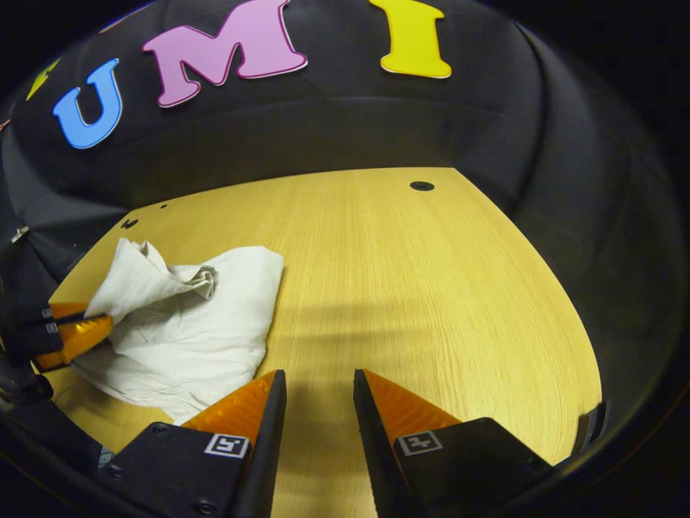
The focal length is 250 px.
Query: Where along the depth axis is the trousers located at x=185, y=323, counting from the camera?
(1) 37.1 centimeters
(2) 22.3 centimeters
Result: (2)
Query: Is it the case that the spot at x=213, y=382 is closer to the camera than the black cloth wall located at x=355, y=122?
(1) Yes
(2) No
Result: (1)
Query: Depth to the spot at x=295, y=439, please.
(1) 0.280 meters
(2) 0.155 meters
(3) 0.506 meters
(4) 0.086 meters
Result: (2)
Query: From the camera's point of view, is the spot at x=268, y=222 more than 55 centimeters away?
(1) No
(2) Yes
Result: (1)
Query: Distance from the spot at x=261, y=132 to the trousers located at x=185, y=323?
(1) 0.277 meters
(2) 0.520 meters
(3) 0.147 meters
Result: (2)
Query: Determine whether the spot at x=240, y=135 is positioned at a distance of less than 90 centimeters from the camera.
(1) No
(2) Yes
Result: (2)
